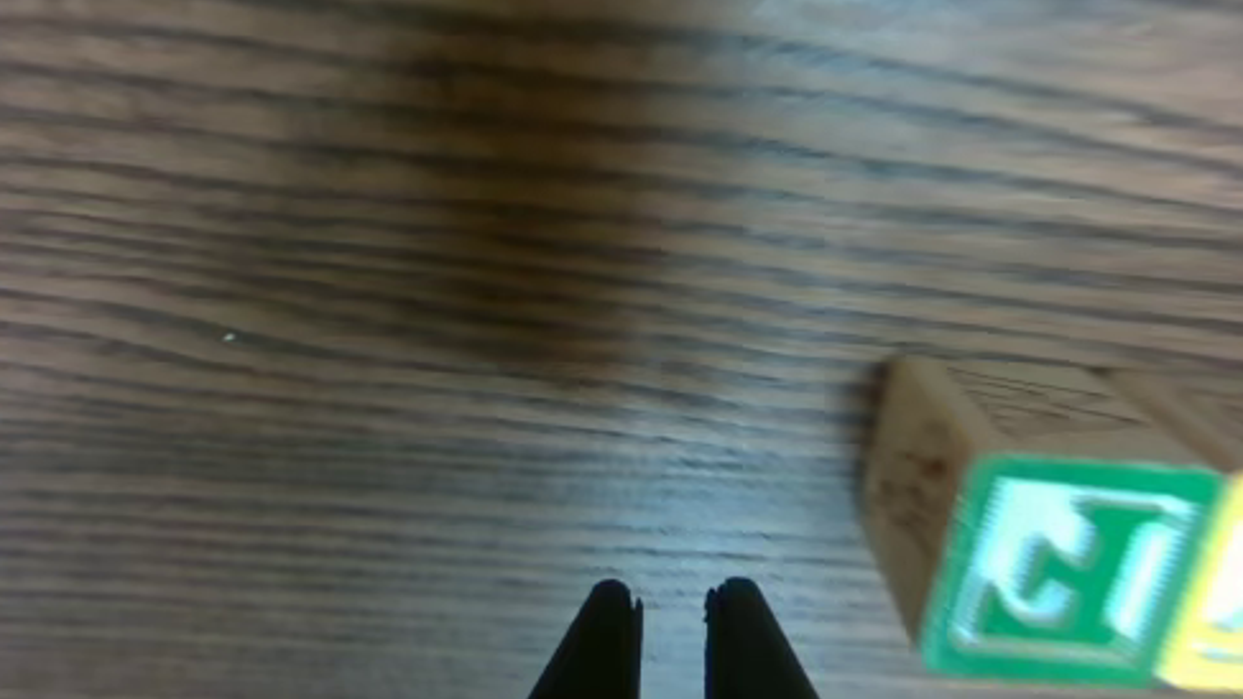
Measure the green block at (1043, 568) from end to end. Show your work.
Physical size ≈ 2.8 cm
Edges: (943, 561), (1185, 579)
Size in the image = sqrt((1185 - 943)^2 + (579 - 561)^2) = 243 px
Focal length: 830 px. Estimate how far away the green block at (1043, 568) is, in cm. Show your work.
Distance = focal length * physical size / size in the image = 830 * 2.8 / 243 = 9.6 cm
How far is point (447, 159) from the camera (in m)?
0.106
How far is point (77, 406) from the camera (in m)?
0.115
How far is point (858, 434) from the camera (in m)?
0.120
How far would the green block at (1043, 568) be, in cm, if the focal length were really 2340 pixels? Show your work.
Distance = focal length * physical size / size in the image = 2340 * 2.8 / 243 = 27.0 cm
